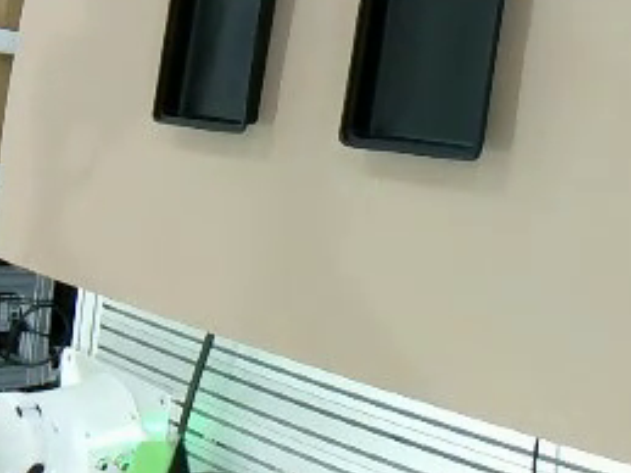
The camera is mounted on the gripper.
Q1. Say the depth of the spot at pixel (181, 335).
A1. 43.9 inches

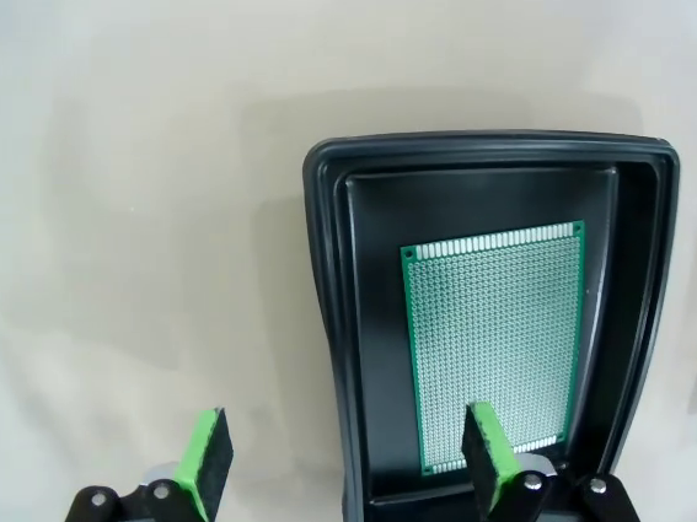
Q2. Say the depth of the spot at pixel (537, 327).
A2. 7.2 inches

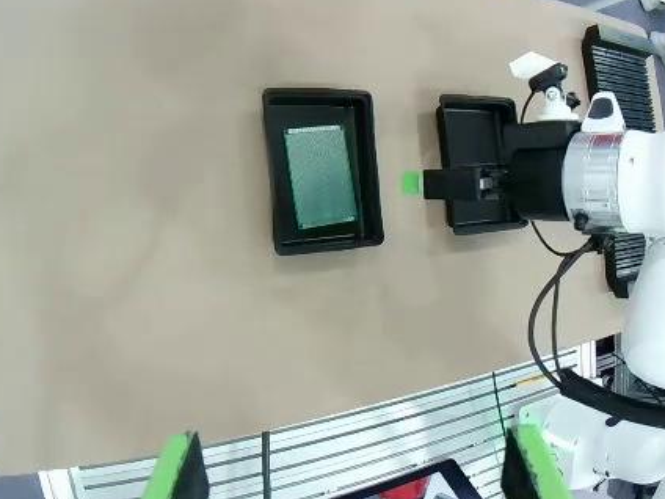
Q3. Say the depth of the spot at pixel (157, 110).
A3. 23.3 inches

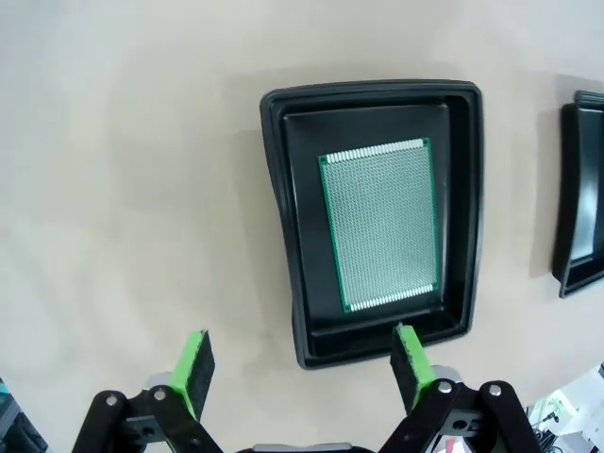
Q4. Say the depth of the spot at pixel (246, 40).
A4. 7.4 inches

